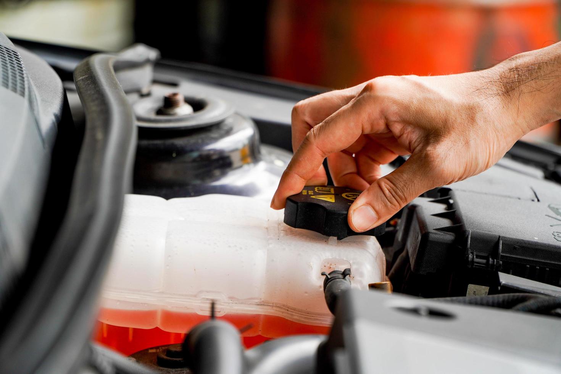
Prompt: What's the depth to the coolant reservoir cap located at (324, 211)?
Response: around 52.0 centimeters

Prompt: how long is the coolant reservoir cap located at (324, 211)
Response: around 6.8 centimeters

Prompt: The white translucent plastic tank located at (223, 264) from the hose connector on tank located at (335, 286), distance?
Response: around 8.3 centimeters

